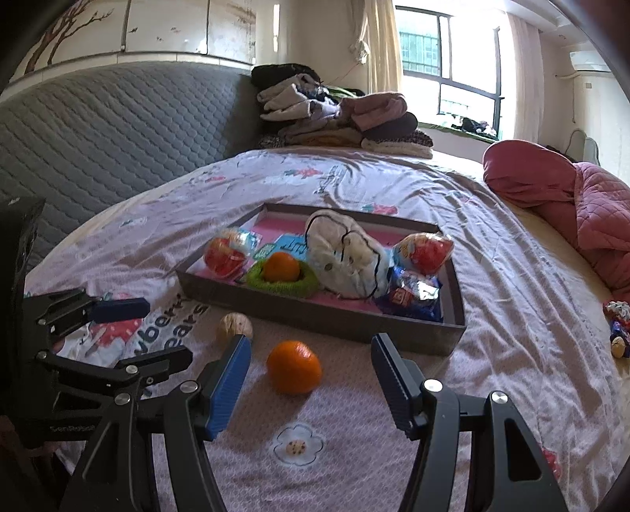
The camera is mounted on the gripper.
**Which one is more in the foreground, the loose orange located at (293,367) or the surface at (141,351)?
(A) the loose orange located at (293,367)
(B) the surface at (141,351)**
A

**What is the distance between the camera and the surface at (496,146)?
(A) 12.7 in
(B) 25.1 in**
B

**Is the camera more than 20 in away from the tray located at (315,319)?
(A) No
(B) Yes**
A

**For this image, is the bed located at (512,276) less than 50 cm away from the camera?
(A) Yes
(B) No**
A

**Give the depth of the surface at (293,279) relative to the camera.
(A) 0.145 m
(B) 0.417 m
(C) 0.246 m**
C

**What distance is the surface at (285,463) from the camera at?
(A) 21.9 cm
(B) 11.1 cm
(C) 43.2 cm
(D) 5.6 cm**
B

